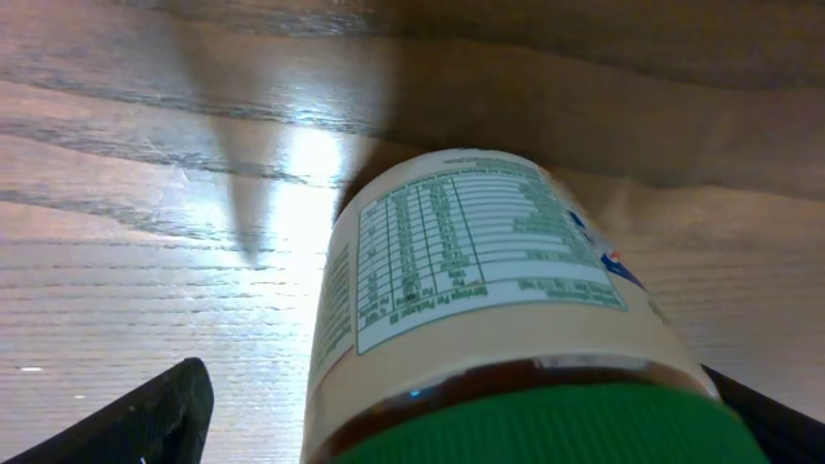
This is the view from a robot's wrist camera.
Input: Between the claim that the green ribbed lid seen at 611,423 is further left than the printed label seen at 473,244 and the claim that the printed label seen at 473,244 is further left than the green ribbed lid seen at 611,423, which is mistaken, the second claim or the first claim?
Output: The first claim.
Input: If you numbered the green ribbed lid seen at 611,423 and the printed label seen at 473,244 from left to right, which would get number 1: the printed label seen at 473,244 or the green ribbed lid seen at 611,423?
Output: The printed label.
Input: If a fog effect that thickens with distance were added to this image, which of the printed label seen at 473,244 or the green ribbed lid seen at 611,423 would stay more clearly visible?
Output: The green ribbed lid.
